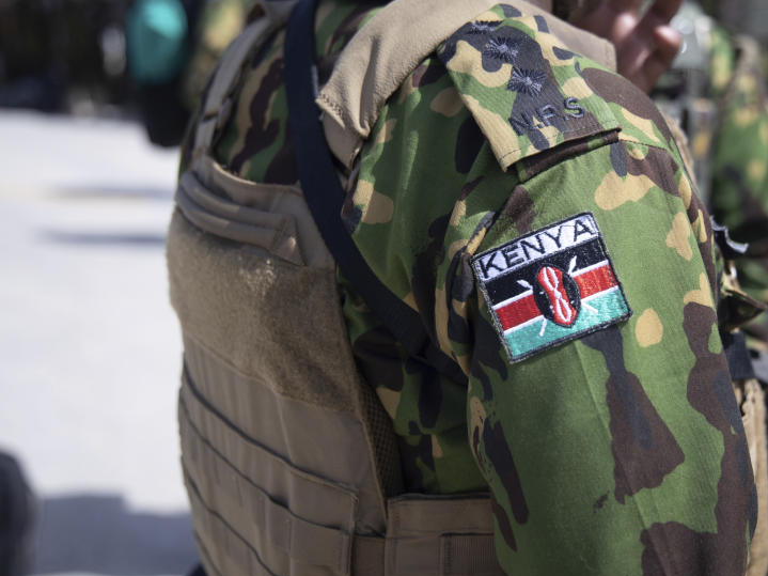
(1) Depth reading at the camouflage sleeve at (763, 199)? I need it in meters.
Solution: 1.69
(2) How far off is the camouflage sleeve at (763, 199) from the black shoulder strap at (333, 192)? I need it in meters.
Solution: 0.79
(3) Camera distance of the black shoulder strap at (333, 192)? I need it in meters.
Solution: 1.00
